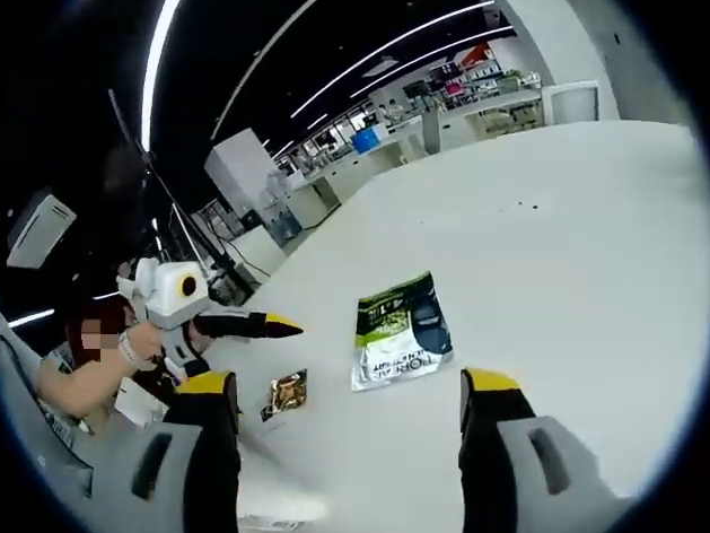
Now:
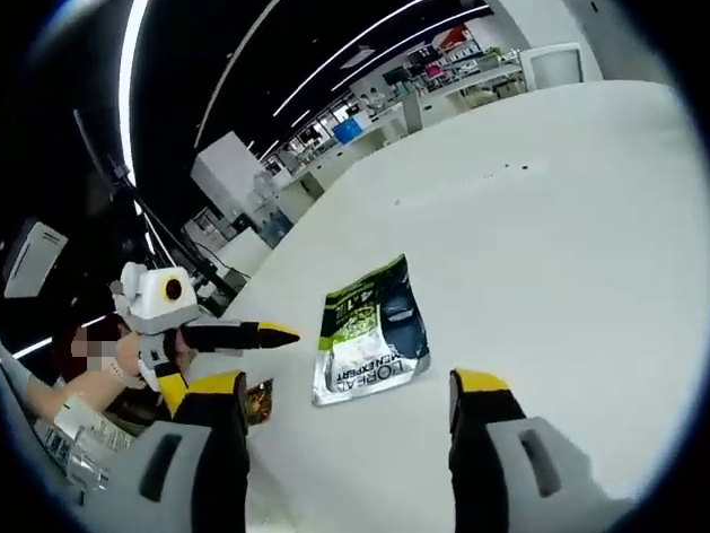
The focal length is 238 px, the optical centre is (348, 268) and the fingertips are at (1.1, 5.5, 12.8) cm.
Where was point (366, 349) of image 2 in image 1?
[399, 346]
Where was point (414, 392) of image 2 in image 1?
[440, 379]
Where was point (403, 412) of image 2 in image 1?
[430, 399]
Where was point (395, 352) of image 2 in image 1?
[424, 349]
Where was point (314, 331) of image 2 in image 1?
[349, 329]
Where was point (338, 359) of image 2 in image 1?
[373, 353]
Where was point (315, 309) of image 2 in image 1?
[349, 312]
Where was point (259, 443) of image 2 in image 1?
[293, 428]
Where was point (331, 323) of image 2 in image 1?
[365, 324]
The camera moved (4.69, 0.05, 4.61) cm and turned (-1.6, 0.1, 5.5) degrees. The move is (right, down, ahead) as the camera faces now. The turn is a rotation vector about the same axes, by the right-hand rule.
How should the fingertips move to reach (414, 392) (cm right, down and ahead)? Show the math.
Match in image 1: (440, 379)
Lens distortion: too large to triangulate
Estimated depth ~ 14.6 cm
Right of the camera ~ 4.6 cm
Down from the camera ~ 8.7 cm
Offset = (right, down, depth) - fingertips = (4.6, 8.7, 14.6) - (1.1, 5.5, 12.8) = (3.5, 3.2, 1.8) cm
Between the fingers? no
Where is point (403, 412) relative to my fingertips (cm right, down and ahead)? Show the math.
Match in image 1: (430, 399)
Lens distortion: too large to triangulate
Estimated depth ~ 13.9 cm
Right of the camera ~ 3.8 cm
Down from the camera ~ 10.0 cm
Offset = (right, down, depth) - fingertips = (3.8, 10.0, 13.9) - (1.1, 5.5, 12.8) = (2.7, 4.5, 1.1) cm
Between the fingers? no
